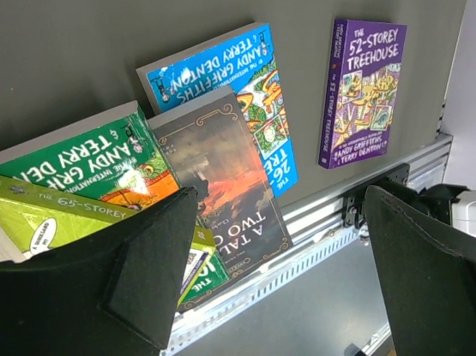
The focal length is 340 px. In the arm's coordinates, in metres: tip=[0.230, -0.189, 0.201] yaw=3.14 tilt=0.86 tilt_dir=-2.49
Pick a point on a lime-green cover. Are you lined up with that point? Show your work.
Lime-green cover: pixel (42, 218)
Going straight down, the gripper lands at: (155, 126)
Gap right in the image: about -0.082 m
Gap up in the image: about -0.041 m
Image right, in the arm's axes = (cos(yaw), sin(yaw)) = (cos(3.14), sin(3.14)) = (-1.000, 0.002)
Image up, in the arm's axes = (-sin(yaw), cos(yaw)) = (-0.002, -1.000)
Move = gap right * image right + gap up * image up = -0.082 * (-1.000, 0.002) + (-0.041) * (-0.002, -1.000) = (0.082, 0.041) m
Goal = tip + move = (0.230, -0.189) + (0.082, 0.041) = (0.312, -0.148) m
Distance to move = sqrt(0.082^2 + 0.041^2) = 0.092 m
Lined up (within 0.02 m)? 0.092 >= 0.02, so no
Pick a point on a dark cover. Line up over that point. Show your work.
Dark cover: pixel (207, 145)
Going straight down, the gripper lands at: (155, 126)
Gap right in the image: about 0.043 m
Gap up in the image: about -0.029 m
Image right, in the arm's axes = (cos(yaw), sin(yaw)) = (cos(3.14), sin(3.14)) = (-1.000, 0.002)
Image up, in the arm's axes = (-sin(yaw), cos(yaw)) = (-0.002, -1.000)
Move = gap right * image right + gap up * image up = 0.043 * (-1.000, 0.002) + (-0.029) * (-0.002, -1.000) = (-0.043, 0.029) m
Goal = tip + move = (0.230, -0.189) + (-0.043, 0.029) = (0.187, -0.160) m
Distance to move = sqrt((-0.043)^2 + 0.029^2) = 0.052 m
Lined up before moving (within 0.02 m)? 0.052 >= 0.02, so no
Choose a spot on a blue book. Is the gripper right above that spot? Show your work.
Blue book: pixel (238, 58)
Going straight down, the gripper lands at: (155, 126)
Gap right in the image: about 0.095 m
Gap up in the image: about 0.036 m
Image right, in the arm's axes = (cos(yaw), sin(yaw)) = (cos(3.14), sin(3.14)) = (-1.000, 0.002)
Image up, in the arm's axes = (-sin(yaw), cos(yaw)) = (-0.002, -1.000)
Move = gap right * image right + gap up * image up = 0.095 * (-1.000, 0.002) + 0.036 * (-0.002, -1.000) = (-0.095, -0.036) m
Goal = tip + move = (0.230, -0.189) + (-0.095, -0.036) = (0.135, -0.225) m
Distance to move = sqrt((-0.095)^2 + (-0.036)^2) = 0.102 m
Lined up (within 0.02 m)? 0.102 >= 0.02, so no
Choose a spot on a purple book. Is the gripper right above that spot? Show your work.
Purple book: pixel (365, 48)
Going straight down, the gripper lands at: (155, 126)
Gap right in the image: about 0.297 m
Gap up in the image: about 0.031 m
Image right, in the arm's axes = (cos(yaw), sin(yaw)) = (cos(3.14), sin(3.14)) = (-1.000, 0.002)
Image up, in the arm's axes = (-sin(yaw), cos(yaw)) = (-0.002, -1.000)
Move = gap right * image right + gap up * image up = 0.297 * (-1.000, 0.002) + 0.031 * (-0.002, -1.000) = (-0.297, -0.030) m
Goal = tip + move = (0.230, -0.189) + (-0.297, -0.030) = (-0.067, -0.219) m
Distance to move = sqrt((-0.297)^2 + (-0.030)^2) = 0.299 m
Lined up (within 0.02 m)? 0.299 >= 0.02, so no
